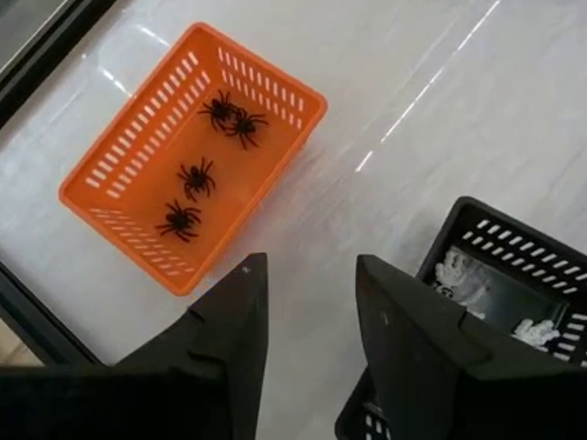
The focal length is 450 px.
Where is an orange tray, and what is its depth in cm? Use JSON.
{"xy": [123, 184], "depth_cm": 32.9}
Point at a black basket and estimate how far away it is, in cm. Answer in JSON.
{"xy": [551, 283], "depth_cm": 28.0}
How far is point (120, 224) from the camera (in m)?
0.307
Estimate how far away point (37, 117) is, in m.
0.369
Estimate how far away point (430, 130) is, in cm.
32.5
